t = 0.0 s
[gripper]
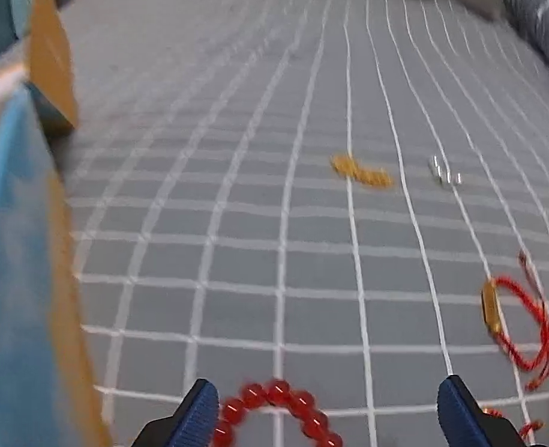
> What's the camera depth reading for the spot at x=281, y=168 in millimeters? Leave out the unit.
321
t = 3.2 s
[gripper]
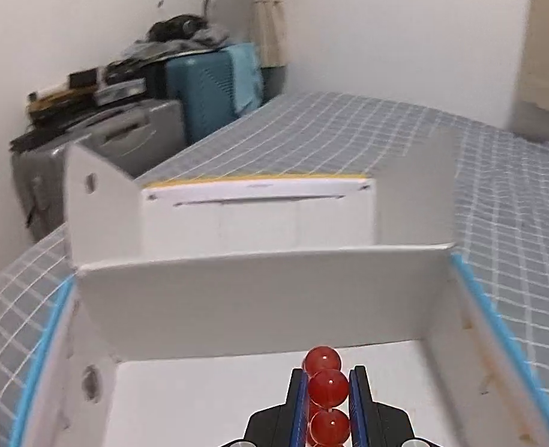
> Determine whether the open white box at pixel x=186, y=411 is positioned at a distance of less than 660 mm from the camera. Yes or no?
Yes
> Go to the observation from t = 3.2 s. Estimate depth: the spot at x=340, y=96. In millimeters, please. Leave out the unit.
1248
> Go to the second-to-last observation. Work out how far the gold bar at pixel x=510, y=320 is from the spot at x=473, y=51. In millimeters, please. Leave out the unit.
756
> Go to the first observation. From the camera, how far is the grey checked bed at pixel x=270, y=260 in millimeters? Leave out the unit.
242
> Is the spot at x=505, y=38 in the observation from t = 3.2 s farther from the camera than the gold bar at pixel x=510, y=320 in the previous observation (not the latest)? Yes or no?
Yes
